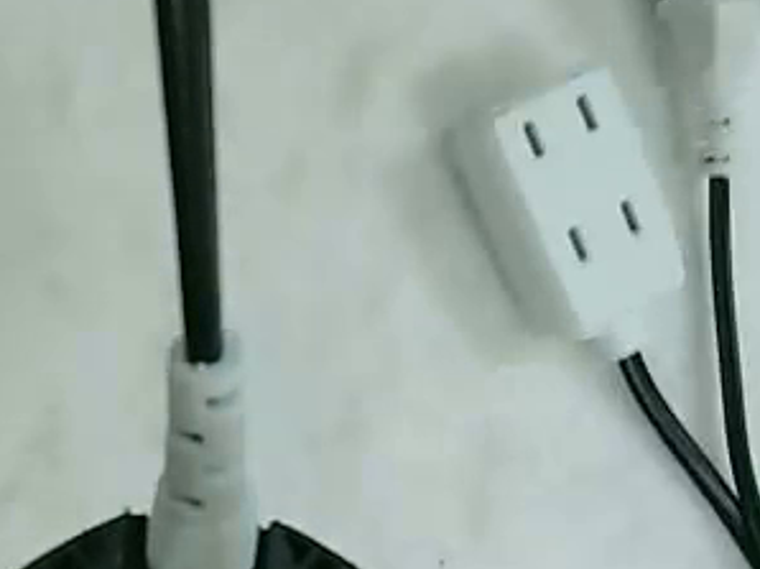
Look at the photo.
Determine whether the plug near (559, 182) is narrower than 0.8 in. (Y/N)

N

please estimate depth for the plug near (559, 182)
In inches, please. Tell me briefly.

About 8.6 in.

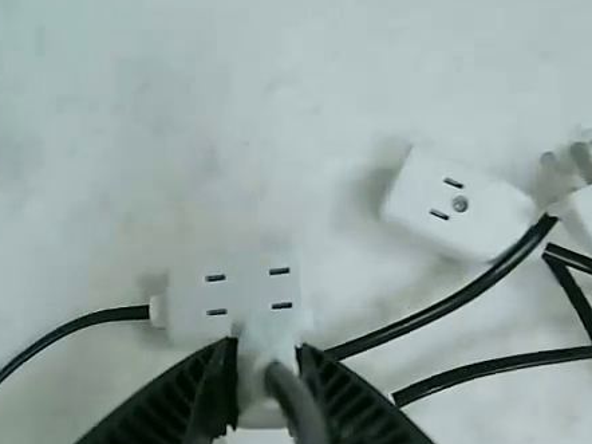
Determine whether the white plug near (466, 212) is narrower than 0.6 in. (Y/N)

N

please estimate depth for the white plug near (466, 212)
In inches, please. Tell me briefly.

About 7.9 in.

